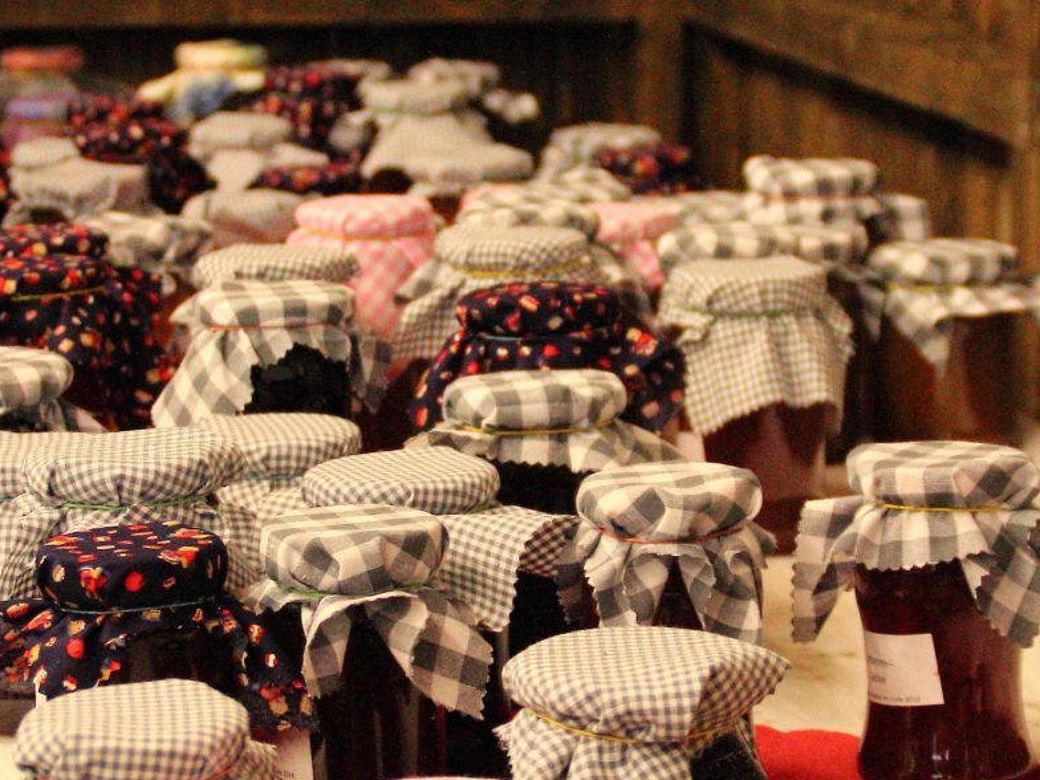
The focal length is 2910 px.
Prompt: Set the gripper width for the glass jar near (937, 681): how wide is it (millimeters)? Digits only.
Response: 82

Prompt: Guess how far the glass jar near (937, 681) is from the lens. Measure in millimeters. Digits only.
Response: 1078

